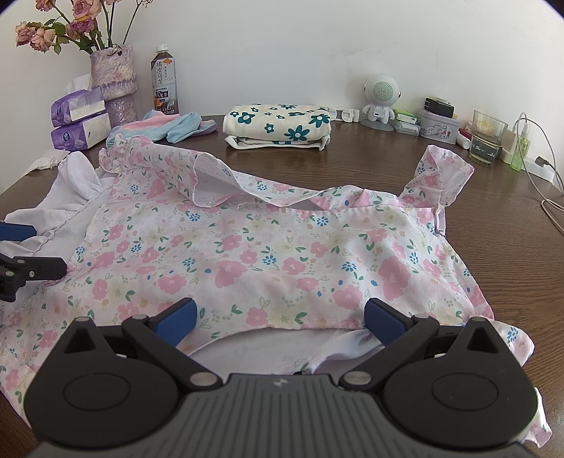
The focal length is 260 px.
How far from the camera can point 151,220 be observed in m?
0.222

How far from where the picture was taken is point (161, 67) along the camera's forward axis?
489 millimetres

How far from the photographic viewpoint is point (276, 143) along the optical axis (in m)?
0.391

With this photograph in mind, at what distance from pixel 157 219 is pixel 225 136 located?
0.281 metres

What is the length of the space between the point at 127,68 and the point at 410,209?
706mm

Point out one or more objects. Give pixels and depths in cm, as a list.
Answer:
- dark wooden worktop [405,158]: 38.6 cm
- tea bottle [165,84]: 51.9 cm
- small white robot-shaped speaker [380,98]: 49.8 cm

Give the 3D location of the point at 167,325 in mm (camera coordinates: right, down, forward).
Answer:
(-48, 37, 100)

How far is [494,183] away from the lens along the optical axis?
13.67 inches

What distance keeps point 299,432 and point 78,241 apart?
0.845 feet

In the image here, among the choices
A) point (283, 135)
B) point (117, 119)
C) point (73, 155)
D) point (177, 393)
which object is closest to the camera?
point (177, 393)

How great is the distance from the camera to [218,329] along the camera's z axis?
144 millimetres

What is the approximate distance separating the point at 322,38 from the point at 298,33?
5.6 centimetres

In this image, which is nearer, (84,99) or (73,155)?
(73,155)

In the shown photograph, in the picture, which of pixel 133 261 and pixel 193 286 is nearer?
pixel 193 286

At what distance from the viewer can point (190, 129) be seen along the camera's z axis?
447mm

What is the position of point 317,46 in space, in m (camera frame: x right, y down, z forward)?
(0.084, -0.452, 0.498)

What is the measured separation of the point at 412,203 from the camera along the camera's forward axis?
237mm

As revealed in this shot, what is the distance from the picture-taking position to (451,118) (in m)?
0.487
